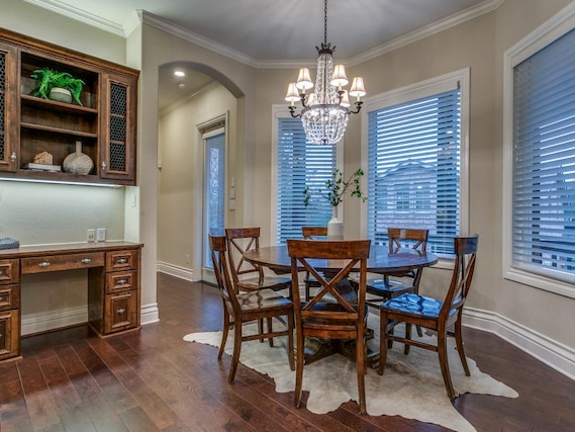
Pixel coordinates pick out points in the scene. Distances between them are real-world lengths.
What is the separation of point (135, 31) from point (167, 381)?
3330 millimetres

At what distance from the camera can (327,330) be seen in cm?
192

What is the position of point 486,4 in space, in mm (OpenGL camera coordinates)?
(1905, 2021, -3103)

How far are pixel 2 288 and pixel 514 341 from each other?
4.14m

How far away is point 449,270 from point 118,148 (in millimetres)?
3561

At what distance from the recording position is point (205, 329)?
322 centimetres

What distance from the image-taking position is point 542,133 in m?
2.65

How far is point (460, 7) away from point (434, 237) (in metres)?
2.30

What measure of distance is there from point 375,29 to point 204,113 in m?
2.85

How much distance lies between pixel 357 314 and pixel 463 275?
808mm

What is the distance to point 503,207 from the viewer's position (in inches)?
117

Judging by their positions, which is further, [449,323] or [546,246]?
[546,246]

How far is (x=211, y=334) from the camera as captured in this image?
10.0 ft

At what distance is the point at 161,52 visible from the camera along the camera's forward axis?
3.45 meters

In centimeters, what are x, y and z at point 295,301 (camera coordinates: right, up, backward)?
(5, -49, -188)

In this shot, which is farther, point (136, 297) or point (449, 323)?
point (136, 297)

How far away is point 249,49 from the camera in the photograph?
13.2ft

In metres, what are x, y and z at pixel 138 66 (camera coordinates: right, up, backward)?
(-1.51, 1.52, -3.33)

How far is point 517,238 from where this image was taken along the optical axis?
288cm

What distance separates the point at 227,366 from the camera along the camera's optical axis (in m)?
2.43

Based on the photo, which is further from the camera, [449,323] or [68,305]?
[68,305]

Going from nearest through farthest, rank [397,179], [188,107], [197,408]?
[197,408], [397,179], [188,107]

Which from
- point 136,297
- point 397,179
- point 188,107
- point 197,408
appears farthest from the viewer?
point 188,107
